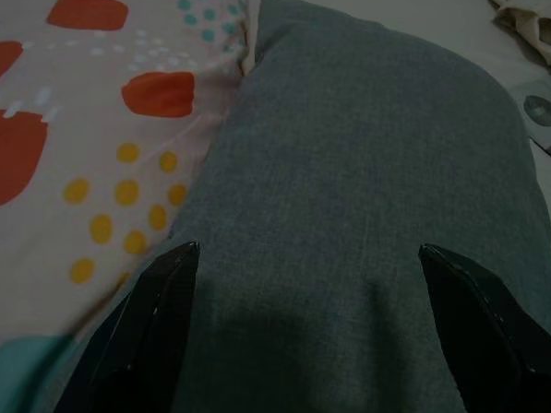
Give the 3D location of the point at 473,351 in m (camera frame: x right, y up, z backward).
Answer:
(0.044, -0.032, -0.082)

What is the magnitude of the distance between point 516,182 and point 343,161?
11.8 cm

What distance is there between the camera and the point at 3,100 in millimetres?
222

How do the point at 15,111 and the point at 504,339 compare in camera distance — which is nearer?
the point at 504,339

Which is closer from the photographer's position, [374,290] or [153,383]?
[153,383]

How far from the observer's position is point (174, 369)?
3.38 inches

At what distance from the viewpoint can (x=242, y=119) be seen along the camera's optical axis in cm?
23.4

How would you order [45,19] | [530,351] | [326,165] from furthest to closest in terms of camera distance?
[45,19] > [326,165] > [530,351]

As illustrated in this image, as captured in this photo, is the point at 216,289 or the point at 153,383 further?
the point at 216,289

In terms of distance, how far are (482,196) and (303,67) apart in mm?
144

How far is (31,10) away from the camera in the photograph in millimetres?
284

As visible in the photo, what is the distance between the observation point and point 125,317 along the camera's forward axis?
75 millimetres

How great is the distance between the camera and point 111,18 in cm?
29.1

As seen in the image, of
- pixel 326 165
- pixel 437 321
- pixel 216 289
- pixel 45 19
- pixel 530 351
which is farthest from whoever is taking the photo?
pixel 45 19

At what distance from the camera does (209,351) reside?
14.8cm

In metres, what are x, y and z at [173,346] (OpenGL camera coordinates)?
(-0.023, -0.032, -0.085)

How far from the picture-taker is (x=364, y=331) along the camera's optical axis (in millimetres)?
157

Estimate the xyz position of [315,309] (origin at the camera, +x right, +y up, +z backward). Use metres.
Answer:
(0.017, -0.044, -0.159)

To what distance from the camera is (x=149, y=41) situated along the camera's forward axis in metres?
0.29

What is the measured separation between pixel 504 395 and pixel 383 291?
95mm

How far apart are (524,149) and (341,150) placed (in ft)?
0.49

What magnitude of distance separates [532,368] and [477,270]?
29 millimetres

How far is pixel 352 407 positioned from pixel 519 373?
0.09 m
